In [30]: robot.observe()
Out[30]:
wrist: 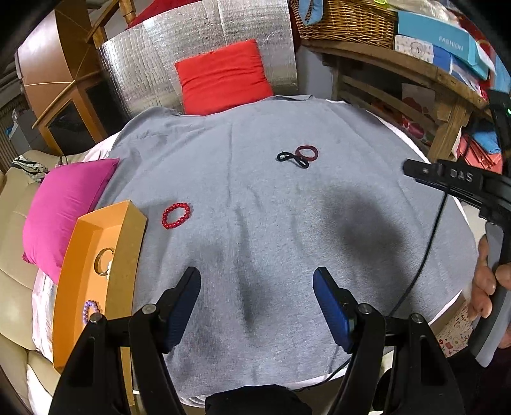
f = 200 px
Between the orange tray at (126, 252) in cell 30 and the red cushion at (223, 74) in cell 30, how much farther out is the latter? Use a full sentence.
The additional distance from the camera to the red cushion at (223, 74) in cell 30, beyond the orange tray at (126, 252) in cell 30, is 0.419 m.

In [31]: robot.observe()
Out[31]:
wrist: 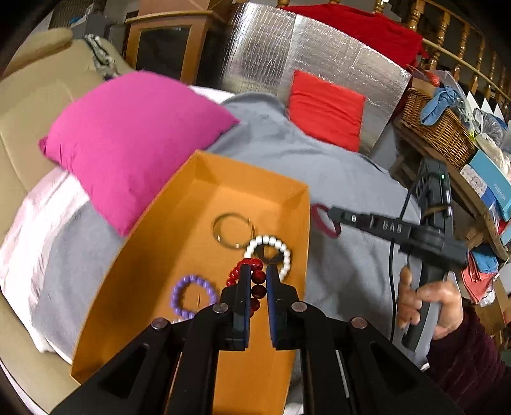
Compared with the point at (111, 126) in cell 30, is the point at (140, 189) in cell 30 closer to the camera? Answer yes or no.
yes

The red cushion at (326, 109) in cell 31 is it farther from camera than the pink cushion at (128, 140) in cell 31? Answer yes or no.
yes

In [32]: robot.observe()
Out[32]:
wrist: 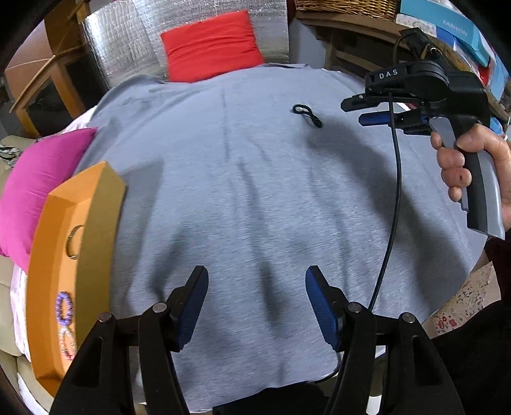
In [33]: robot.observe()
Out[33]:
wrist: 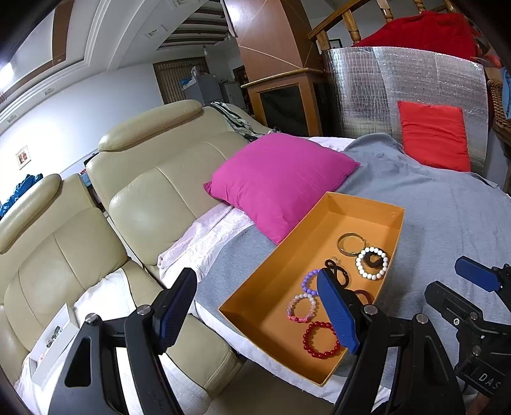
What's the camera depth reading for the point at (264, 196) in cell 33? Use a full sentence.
Seen from the camera, the point at (264, 196) in cell 33 lies at a depth of 0.473 m.

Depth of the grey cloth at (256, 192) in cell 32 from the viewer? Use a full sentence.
The camera is separated from the grey cloth at (256, 192) in cell 32 by 0.230 m.

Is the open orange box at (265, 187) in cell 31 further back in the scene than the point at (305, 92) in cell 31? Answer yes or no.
no

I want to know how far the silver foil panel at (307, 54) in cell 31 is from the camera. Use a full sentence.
Measured from the camera, the silver foil panel at (307, 54) in cell 31 is 0.706 m away.

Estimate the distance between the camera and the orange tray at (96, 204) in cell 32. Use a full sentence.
The orange tray at (96, 204) in cell 32 lies at roughly 0.190 m from the camera.

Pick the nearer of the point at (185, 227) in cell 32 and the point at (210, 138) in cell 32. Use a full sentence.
Between the point at (185, 227) in cell 32 and the point at (210, 138) in cell 32, the one that comes first in depth is the point at (185, 227) in cell 32.

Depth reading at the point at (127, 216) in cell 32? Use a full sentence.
The point at (127, 216) in cell 32 lies at roughly 0.241 m from the camera.

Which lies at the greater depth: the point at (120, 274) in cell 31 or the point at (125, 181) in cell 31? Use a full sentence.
Between the point at (120, 274) in cell 31 and the point at (125, 181) in cell 31, the one lying at greater depth is the point at (125, 181) in cell 31.

